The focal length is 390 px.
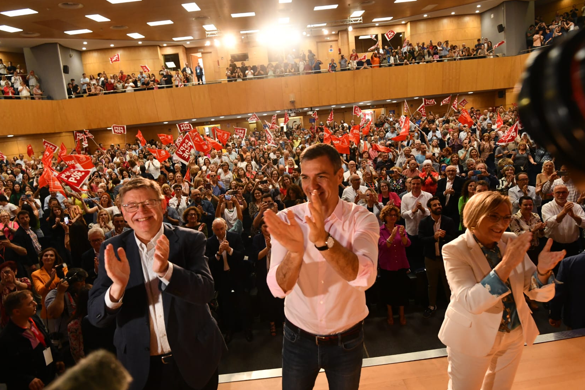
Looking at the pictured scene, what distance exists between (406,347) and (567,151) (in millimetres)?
4122

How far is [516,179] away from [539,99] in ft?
21.6

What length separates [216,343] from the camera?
201 cm

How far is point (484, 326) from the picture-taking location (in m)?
1.86

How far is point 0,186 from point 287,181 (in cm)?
761

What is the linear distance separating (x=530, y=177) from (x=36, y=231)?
30.0 ft

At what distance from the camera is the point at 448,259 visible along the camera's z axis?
1949 millimetres

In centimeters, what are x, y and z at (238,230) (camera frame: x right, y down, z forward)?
(-77, 51, 547)

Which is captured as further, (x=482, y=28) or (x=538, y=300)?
(x=482, y=28)

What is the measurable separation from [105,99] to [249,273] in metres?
18.0

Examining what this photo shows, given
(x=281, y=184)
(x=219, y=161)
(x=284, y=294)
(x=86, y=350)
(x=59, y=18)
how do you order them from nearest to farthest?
(x=284, y=294) < (x=86, y=350) < (x=281, y=184) < (x=219, y=161) < (x=59, y=18)

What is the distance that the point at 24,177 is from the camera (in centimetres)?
1099

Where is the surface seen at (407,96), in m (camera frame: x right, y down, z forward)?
(6.09, -5.20, 20.56)

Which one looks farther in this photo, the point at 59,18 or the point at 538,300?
the point at 59,18

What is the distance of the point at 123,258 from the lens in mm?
1671

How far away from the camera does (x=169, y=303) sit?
1.84m

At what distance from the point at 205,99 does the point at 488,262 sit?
19522 mm

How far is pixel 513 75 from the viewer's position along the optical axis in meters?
20.0

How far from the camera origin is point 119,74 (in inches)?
860

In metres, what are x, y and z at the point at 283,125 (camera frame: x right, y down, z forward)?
(-0.53, -4.08, 22.62)

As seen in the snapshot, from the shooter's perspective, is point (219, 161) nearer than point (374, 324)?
No

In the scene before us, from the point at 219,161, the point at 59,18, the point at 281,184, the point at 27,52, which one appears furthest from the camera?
the point at 27,52

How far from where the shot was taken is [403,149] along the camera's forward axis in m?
11.2
